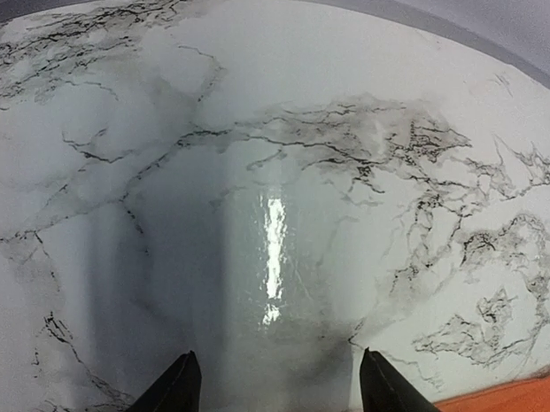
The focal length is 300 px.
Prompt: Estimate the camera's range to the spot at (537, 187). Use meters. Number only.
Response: 0.134

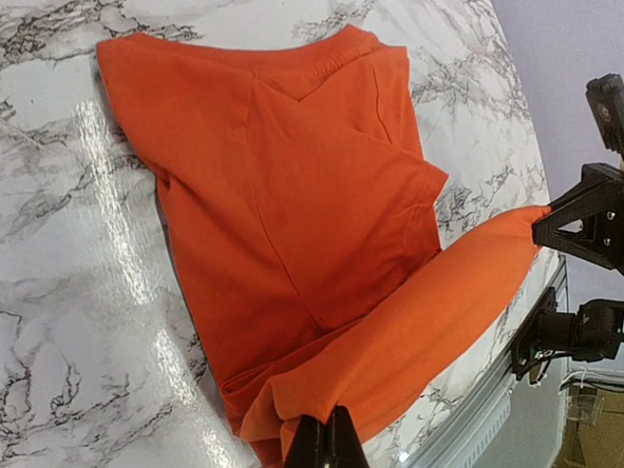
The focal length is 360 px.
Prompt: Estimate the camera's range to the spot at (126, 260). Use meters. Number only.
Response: 0.168

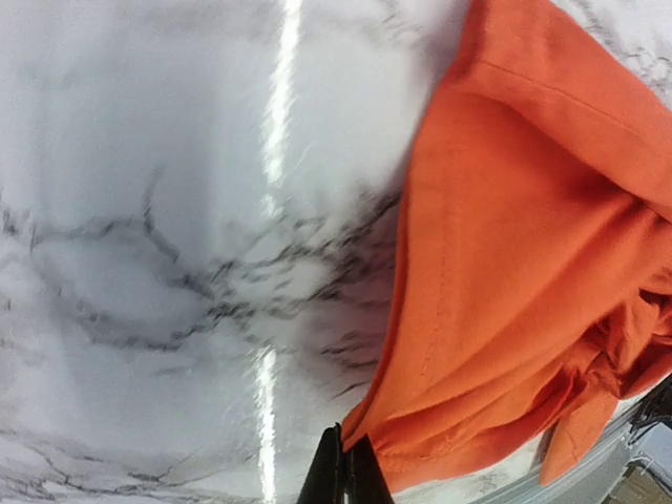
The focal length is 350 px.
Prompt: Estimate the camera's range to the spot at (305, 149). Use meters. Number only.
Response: 0.100

